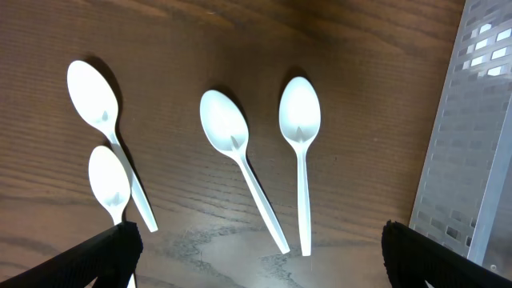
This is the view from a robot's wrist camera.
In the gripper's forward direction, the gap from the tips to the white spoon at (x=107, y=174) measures 12.8 centimetres.
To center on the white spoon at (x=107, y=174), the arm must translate left.
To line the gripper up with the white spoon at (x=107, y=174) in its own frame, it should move 13.7 centimetres left and 5.6 centimetres down.
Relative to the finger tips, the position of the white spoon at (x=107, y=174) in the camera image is higher.
